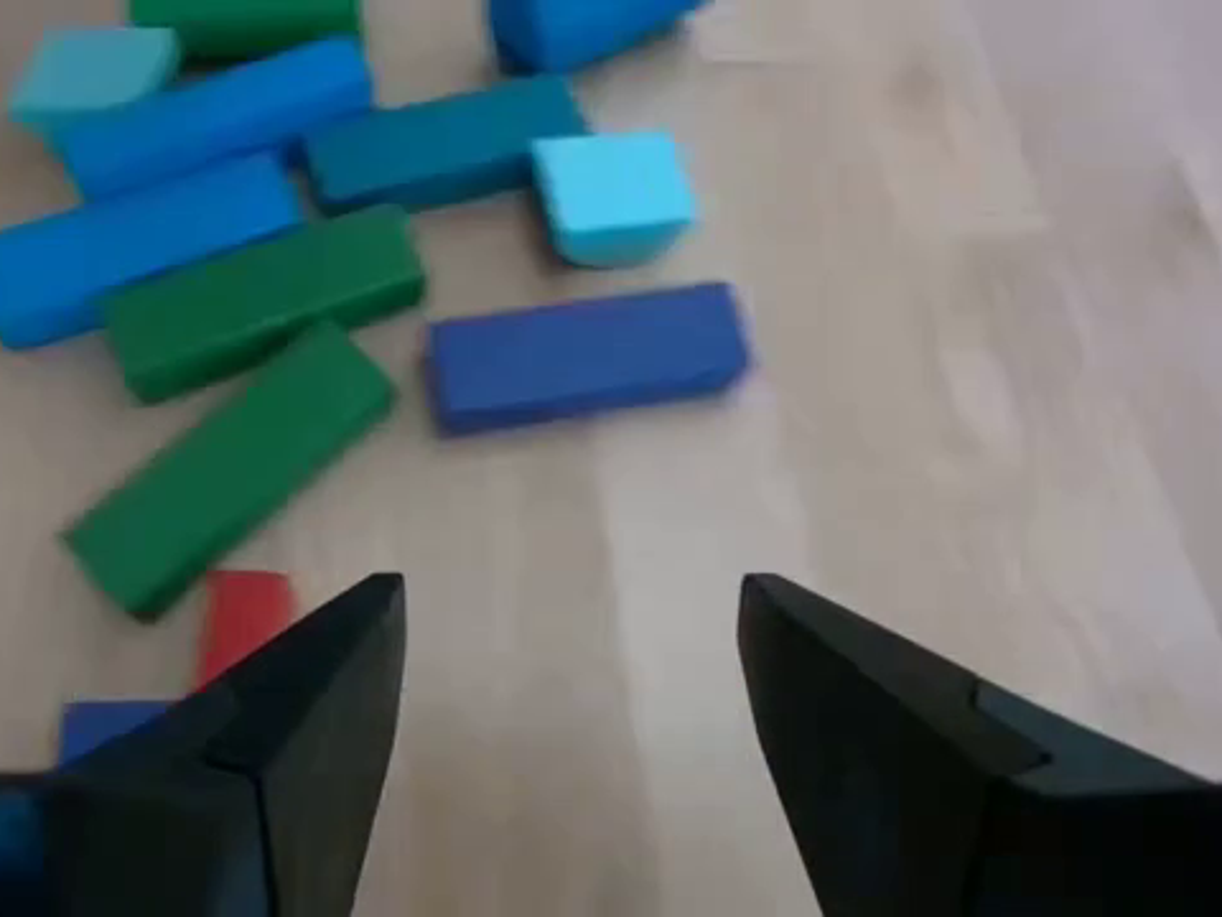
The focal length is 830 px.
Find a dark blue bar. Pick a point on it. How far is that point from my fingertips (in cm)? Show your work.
Where the fingertips would meet: pixel (577, 606), depth ≈ 10.9 cm
Dark blue bar: pixel (586, 352), depth ≈ 19.1 cm
Ahead = object depth − fingertip depth = 19.1 − 10.9 = 8.2 cm
Right of the fingertips ≈ 1.0 cm
Down from the fingertips ≈ -4.4 cm
Distance = √(ahead² + right² + down²) = √(8.2² + 1.0² + (-4.4)²) = 9.4 cm
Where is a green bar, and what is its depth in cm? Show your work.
Position in the image: (230, 464)
Edges: (97, 585), (366, 355)
Span in the image = √((366 − 97)² + (585 − 355)²) = 354 px
True span ≈ 7.4 cm
Depth = focal length × true span / span in the image = 830 × 7.4 / 354 = 17.4 cm
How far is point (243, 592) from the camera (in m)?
0.155
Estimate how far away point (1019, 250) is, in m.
0.227
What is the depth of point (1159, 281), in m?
0.226
